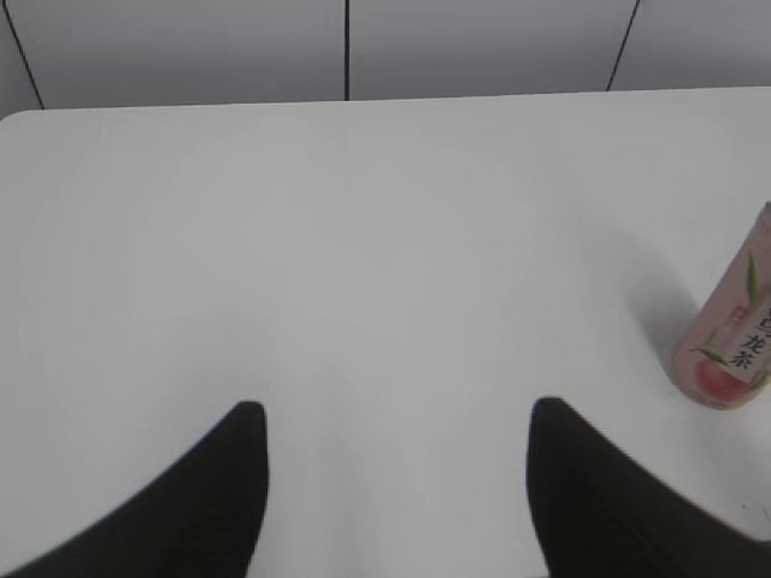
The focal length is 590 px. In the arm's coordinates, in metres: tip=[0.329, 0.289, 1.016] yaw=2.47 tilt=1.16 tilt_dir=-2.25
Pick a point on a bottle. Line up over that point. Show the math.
Bottle: pixel (721, 358)
Going straight down, the gripper lands: below the image
Gap right in the image ≈ 0.233 m
Gap up in the image ≈ 0.193 m
Image right, in the arm's axes = (cos(yaw), sin(yaw)) = (cos(2.47), sin(2.47)) = (-0.783, 0.622)
Image up, in the arm's axes = (-sin(yaw), cos(yaw)) = (-0.622, -0.783)
Move = gap right × image right + gap up × image up = 0.233 × (-0.783, 0.622) + 0.193 × (-0.622, -0.783) = (-0.302, -0.006) m
Goal = tip + move = (0.329, 0.289) + (-0.302, -0.006) = (0.027, 0.283) m
Distance to move = √((-0.302)² + (-0.006)²) = 0.302 m
Lined up already (within 0.02 m)? 0.302 ≥ 0.02, so no
